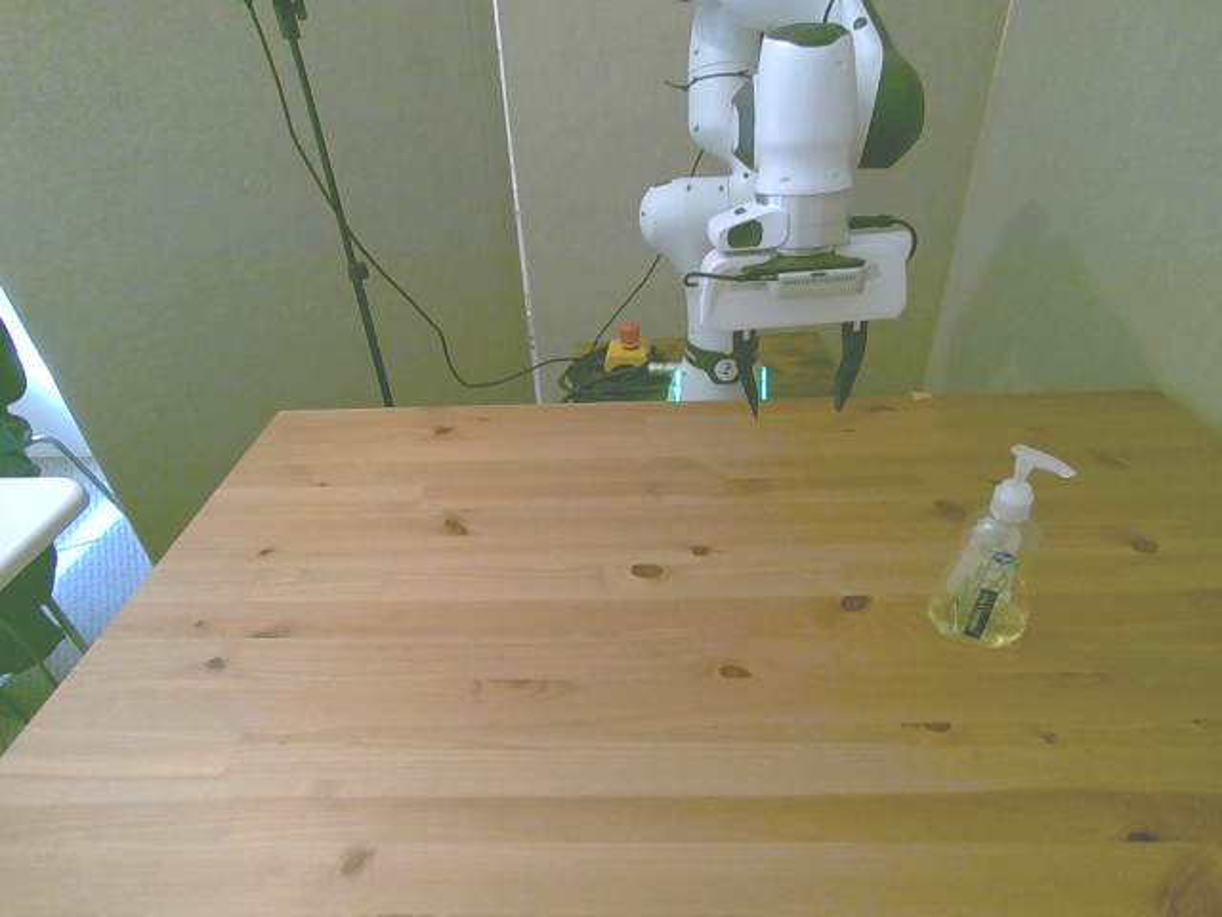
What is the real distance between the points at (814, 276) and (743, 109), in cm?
16.3
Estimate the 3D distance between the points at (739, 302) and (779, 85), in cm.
18.7
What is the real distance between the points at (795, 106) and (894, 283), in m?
0.191
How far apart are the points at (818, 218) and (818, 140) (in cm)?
6.3
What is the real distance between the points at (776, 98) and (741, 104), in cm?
6.9
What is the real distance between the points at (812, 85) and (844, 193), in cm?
9.4
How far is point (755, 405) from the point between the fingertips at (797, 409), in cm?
4.9
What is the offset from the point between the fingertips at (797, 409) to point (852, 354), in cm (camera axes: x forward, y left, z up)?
-3.9, -4.5, 5.2
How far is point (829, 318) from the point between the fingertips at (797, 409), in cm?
10.6
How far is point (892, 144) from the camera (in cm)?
71.0
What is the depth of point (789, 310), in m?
0.721
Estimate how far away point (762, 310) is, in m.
0.721
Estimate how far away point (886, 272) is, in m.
0.705
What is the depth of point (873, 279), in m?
0.708
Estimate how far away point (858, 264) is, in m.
0.704
